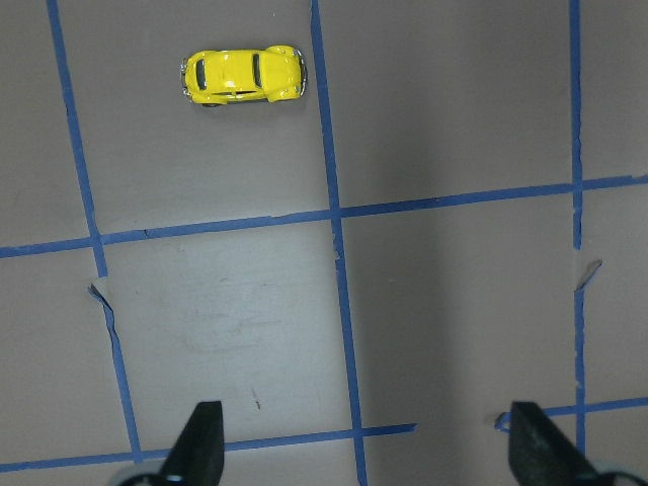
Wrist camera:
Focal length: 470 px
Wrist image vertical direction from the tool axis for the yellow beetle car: up
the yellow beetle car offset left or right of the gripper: left by 0.11 m
